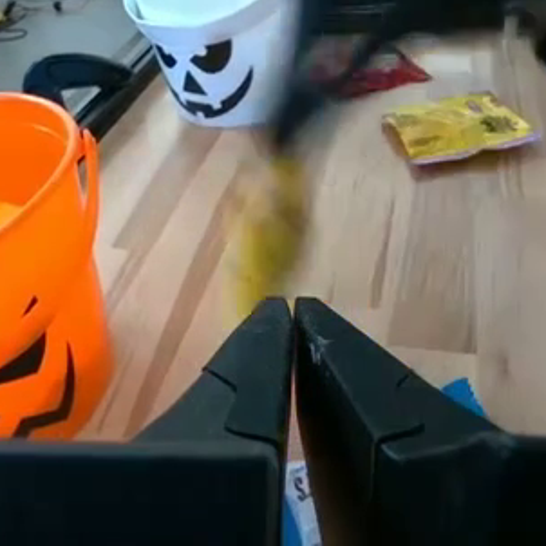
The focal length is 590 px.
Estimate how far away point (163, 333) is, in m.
0.291
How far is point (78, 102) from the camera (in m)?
0.511
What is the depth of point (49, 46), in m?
3.233
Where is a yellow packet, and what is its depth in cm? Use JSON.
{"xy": [447, 129], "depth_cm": 38.3}
